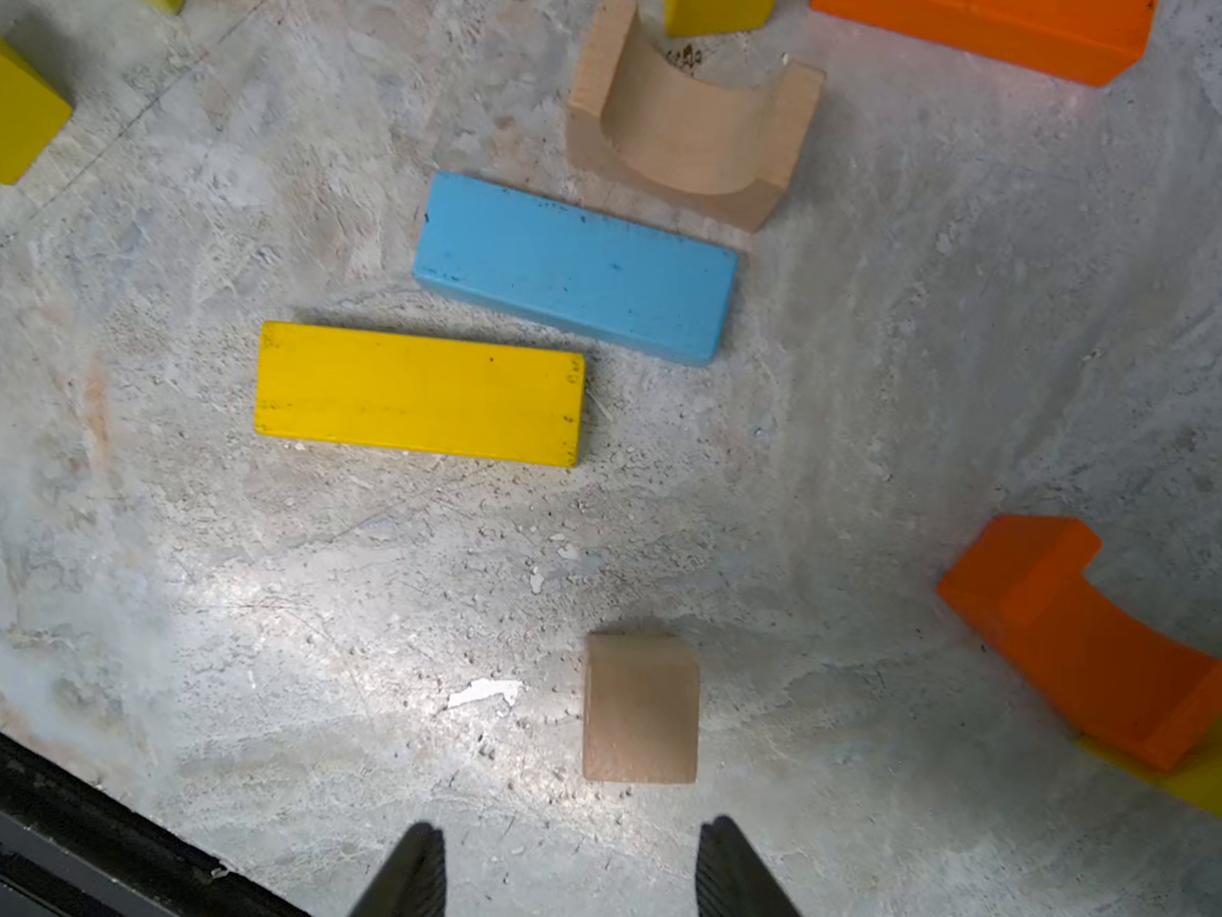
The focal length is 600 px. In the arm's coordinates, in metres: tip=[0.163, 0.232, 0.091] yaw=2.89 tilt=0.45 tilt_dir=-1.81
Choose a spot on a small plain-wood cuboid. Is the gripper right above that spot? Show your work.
Small plain-wood cuboid: at (639, 709)
Going straight down, the gripper lands at: (555, 683)
Gap right in the picture ≈ 0.022 m
Gap up in the picture ≈ 0.003 m
Picture right, in the arm's axes = (cos(yaw), sin(yaw)) = (cos(2.89), sin(2.89)) = (-0.969, 0.249)
Picture up, in the arm's axes = (-sin(yaw), cos(yaw)) = (-0.249, -0.969)
Move = gap right × picture right + gap up × picture up = 0.022 × (-0.969, 0.249) + 0.003 × (-0.249, -0.969) = (-0.022, 0.003) m
Target = tip + move = (0.163, 0.232) + (-0.022, 0.003) = (0.141, 0.235) m
Distance to move = √((-0.022)² + 0.003²) = 0.022 m
Lined up (within 0.02 m)? 0.022 ≥ 0.02, so no
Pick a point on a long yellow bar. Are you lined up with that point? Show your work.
Long yellow bar: at (419, 392)
Going straight down, the gripper lands at: (555, 683)
Gap right in the picture ≈ -0.038 m
Gap up in the picture ≈ 0.081 m
Picture right, in the arm's axes = (cos(yaw), sin(yaw)) = (cos(2.89), sin(2.89)) = (-0.969, 0.249)
Picture up, in the arm's axes = (-sin(yaw), cos(yaw)) = (-0.249, -0.969)
Move = gap right × picture right + gap up × picture up = -0.038 × (-0.969, 0.249) + 0.081 × (-0.249, -0.969) = (0.017, -0.088) m
Target = tip + move = (0.163, 0.232) + (0.017, -0.088) = (0.180, 0.144) m
Distance to move = √(0.017² + (-0.088)²) = 0.090 m
Lined up (within 0.02 m)? 0.090 ≥ 0.02, so no
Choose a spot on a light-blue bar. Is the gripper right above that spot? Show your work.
Light-blue bar: at (577, 266)
Going straight down, the gripper lands at: (555, 683)
Gap right in the picture ≈ 0.006 m
Gap up in the picture ≈ 0.113 m
Picture right, in the arm's axes = (cos(yaw), sin(yaw)) = (cos(2.89), sin(2.89)) = (-0.969, 0.249)
Picture up, in the arm's axes = (-sin(yaw), cos(yaw)) = (-0.249, -0.969)
Move = gap right × picture right + gap up × picture up = 0.006 × (-0.969, 0.249) + 0.113 × (-0.249, -0.969) = (-0.034, -0.108) m
Target = tip + move = (0.163, 0.232) + (-0.034, -0.108) = (0.129, 0.124) m
Distance to move = √((-0.034)² + (-0.108)²) = 0.113 m
Lined up (within 0.02 m)? 0.113 ≥ 0.02, so no
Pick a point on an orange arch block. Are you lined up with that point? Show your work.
Orange arch block: at (1086, 639)
Going straight down, the gripper lands at: (555, 683)
Gap right in the picture ≈ 0.144 m
Gap up in the picture ≈ 0.018 m
Picture right, in the arm's axes = (cos(yaw), sin(yaw)) = (cos(2.89), sin(2.89)) = (-0.969, 0.249)
Picture up, in the arm's axes = (-sin(yaw), cos(yaw)) = (-0.249, -0.969)
Move = gap right × picture right + gap up × picture up = 0.144 × (-0.969, 0.249) + 0.018 × (-0.249, -0.969) = (-0.144, 0.018) m
Target = tip + move = (0.163, 0.232) + (-0.144, 0.018) = (0.019, 0.250) m
Distance to move = √((-0.144)² + 0.018²) = 0.145 m
Lined up (within 0.02 m)? 0.145 ≥ 0.02, so no
